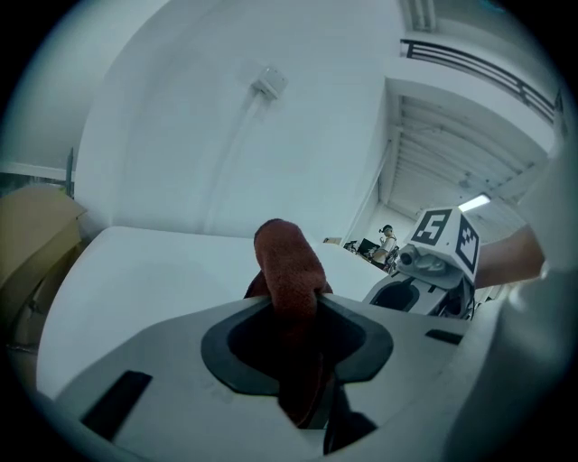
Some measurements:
| farther from camera (the surface at (336, 268) vs the surface at (294, 301)) | surface at (336, 268) |
| nearest to cam (the red-brown cloth at (286, 265)|the surface at (183, 143)) | red-brown cloth at (286, 265) |
| closer to camera (the surface at (304, 278) vs the surface at (173, 286)) | surface at (304, 278) |
| the surface at (222, 222) distance from viewpoint (millimeters) | 425 |
| the surface at (253, 168) z-depth (millimeters) | 418 |
| Distance (the surface at (304, 278), the surface at (253, 168)) (millimeters) | 427 |
